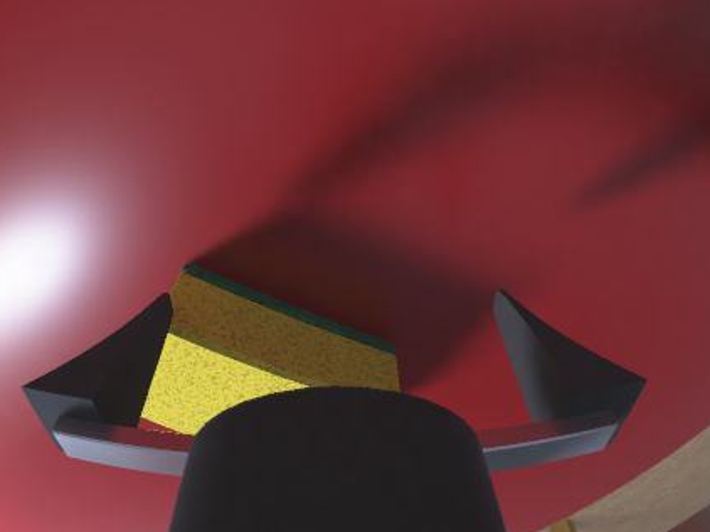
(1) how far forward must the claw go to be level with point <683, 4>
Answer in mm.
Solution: 21
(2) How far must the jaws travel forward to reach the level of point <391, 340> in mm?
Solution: 32
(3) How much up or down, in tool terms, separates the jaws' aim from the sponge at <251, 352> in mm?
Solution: down 19
